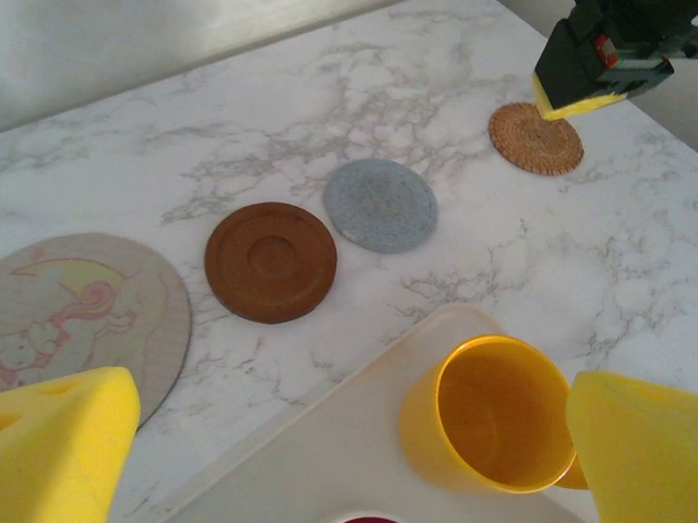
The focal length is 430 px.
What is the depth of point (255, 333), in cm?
33.0
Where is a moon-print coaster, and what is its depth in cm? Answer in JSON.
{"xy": [91, 300], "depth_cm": 32.5}
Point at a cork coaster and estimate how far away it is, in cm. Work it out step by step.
Location: (546, 147)
Opposite edges: (491, 117), (579, 163)
Apparent span = sqrt((579 - 491)**2 + (163 - 117)**2) = 99 px
Physical span ~ 10.8 cm
Depth = focal length * physical span / apparent span = 430 * 10.8 / 99 = 46.9 cm
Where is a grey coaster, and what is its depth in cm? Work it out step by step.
Location: (378, 204)
Opposite edges: (330, 180), (432, 231)
Apparent span = sqrt((432 - 330)**2 + (231 - 180)**2) = 114 px
Physical span ~ 10.7 cm
Depth = focal length * physical span / apparent span = 430 * 10.7 / 114 = 40.4 cm
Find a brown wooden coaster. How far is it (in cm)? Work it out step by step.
Location: (269, 264)
Opposite edges: (205, 263), (336, 263)
Apparent span = 336 - 205 = 131 px
Physical span ~ 10.6 cm
Depth = focal length * physical span / apparent span = 430 * 10.6 / 131 = 34.8 cm
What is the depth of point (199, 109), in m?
0.44
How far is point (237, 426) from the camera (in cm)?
29.7
